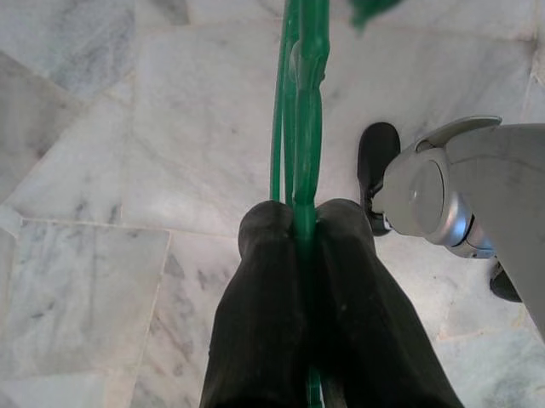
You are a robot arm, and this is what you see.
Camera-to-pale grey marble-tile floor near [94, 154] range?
roughly 64.8 cm
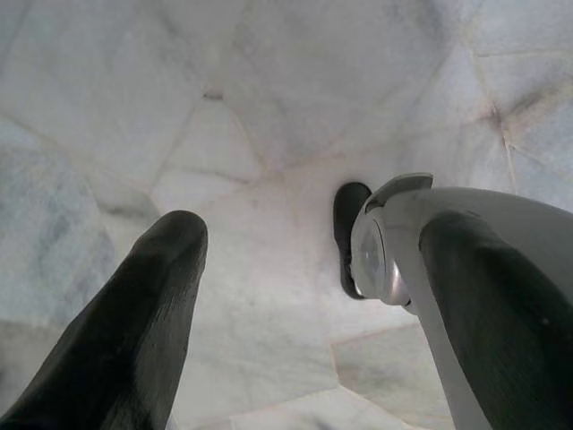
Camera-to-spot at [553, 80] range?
roughly 56.8 cm
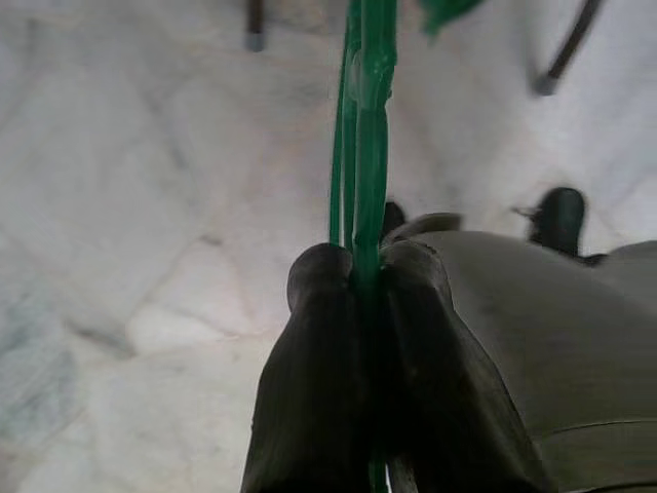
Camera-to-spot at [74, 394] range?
roughly 66.5 cm
